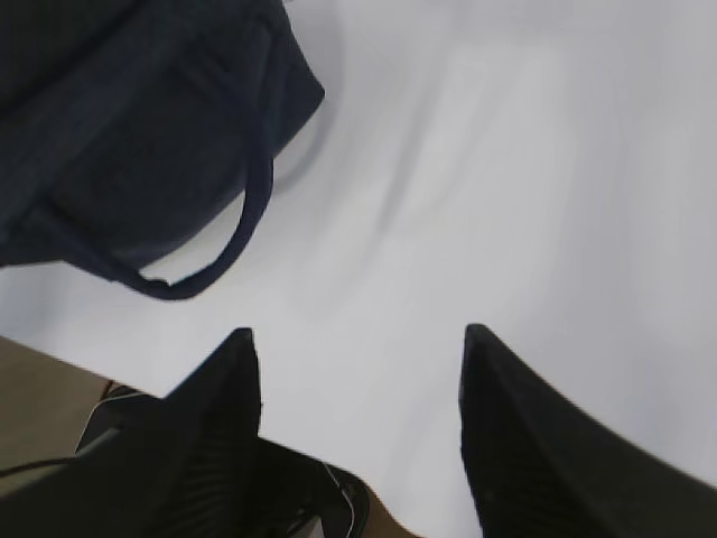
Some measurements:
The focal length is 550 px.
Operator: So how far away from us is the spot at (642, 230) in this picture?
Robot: The spot at (642, 230) is at a depth of 42.8 centimetres.
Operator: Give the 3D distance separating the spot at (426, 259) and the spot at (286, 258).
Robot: A straight line from the spot at (426, 259) to the spot at (286, 258) would be 11.3 centimetres long.
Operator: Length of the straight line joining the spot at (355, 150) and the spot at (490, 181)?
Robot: distance from the spot at (355, 150) to the spot at (490, 181) is roughly 11.2 centimetres
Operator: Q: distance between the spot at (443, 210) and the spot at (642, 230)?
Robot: As the crow flies, the spot at (443, 210) to the spot at (642, 230) is 15.3 centimetres.
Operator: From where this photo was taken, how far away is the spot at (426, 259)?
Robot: The spot at (426, 259) is at a depth of 43.8 centimetres.
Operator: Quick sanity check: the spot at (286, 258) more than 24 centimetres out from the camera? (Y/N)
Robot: Y
